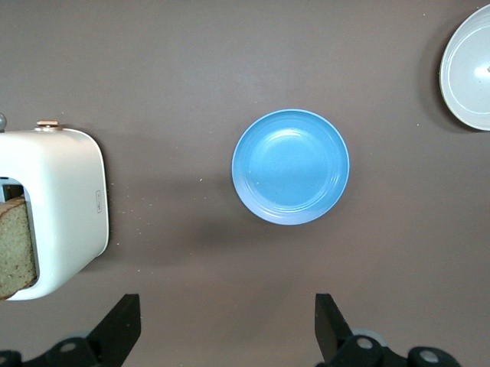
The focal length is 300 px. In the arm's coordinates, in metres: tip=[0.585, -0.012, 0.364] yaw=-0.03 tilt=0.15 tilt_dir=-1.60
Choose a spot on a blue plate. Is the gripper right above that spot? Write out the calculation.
Blue plate: at (289, 164)
Where the gripper would land: (241, 173)
Offset right in the picture ≈ 0.084 m
Offset up in the picture ≈ 0.014 m
Picture right, in the arm's axes = (cos(yaw), sin(yaw)) = (cos(-0.03), sin(-0.03)) = (1.000, -0.030)
Picture up, in the arm's axes = (-sin(yaw), cos(yaw)) = (0.030, 1.000)
Move = offset right × picture right + offset up × picture up = 0.084 × (1.000, -0.030) + 0.014 × (0.030, 1.000) = (0.084, 0.011) m
New position = tip + move = (0.585, -0.012) + (0.084, 0.011) = (0.669, -0.001) m
Distance to move = √(0.084² + 0.011²) = 0.085 m
Lined up (within 0.02 m)? 0.085 ≥ 0.02, so no
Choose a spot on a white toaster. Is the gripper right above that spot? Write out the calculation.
White toaster: at (50, 160)
Where the gripper would land: (241, 173)
Offset right in the picture ≈ -0.241 m
Offset up in the picture ≈ 0.049 m
Picture right, in the arm's axes = (cos(yaw), sin(yaw)) = (cos(-0.03), sin(-0.03)) = (1.000, -0.030)
Picture up, in the arm's axes = (-sin(yaw), cos(yaw)) = (0.030, 1.000)
Move = offset right × picture right + offset up × picture up = -0.241 × (1.000, -0.030) + 0.049 × (0.030, 1.000) = (-0.240, 0.056) m
New position = tip + move = (0.585, -0.012) + (-0.240, 0.056) = (0.345, 0.044) m
Distance to move = √((-0.240)² + 0.056²) = 0.246 m
Lined up (within 0.02 m)? 0.246 ≥ 0.02, so no
